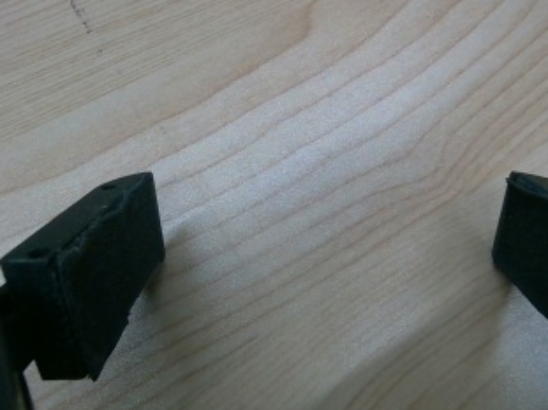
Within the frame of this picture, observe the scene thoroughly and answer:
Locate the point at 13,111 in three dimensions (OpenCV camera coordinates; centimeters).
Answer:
(-7.9, -2.8, 12.2)

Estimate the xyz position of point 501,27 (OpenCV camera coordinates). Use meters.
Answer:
(0.079, -0.062, 0.126)

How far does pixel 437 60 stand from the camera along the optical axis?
0.399ft

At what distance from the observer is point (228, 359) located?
0.297 ft

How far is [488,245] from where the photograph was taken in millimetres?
97

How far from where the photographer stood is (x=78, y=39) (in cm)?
13.3

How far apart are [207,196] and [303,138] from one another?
0.03m

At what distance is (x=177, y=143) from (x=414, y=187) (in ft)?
0.23

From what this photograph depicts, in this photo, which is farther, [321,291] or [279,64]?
[279,64]

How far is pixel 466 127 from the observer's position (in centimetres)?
11.1

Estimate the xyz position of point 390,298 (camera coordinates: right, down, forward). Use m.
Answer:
(0.029, 0.023, 0.093)

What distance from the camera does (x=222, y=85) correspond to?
4.80 inches

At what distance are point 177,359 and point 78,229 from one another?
0.04m

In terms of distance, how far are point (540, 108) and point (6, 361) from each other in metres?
0.14

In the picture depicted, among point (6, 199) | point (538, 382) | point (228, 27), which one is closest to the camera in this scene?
point (538, 382)

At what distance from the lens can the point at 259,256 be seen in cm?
10.0

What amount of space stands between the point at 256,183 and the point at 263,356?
4.5cm

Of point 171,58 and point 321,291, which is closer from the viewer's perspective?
point 321,291

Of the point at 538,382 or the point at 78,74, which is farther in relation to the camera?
the point at 78,74

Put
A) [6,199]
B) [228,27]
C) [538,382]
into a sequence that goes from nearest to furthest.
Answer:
[538,382]
[6,199]
[228,27]

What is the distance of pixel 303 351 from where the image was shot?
0.09 m

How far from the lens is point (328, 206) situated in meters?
0.10

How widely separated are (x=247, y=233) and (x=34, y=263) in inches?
2.03
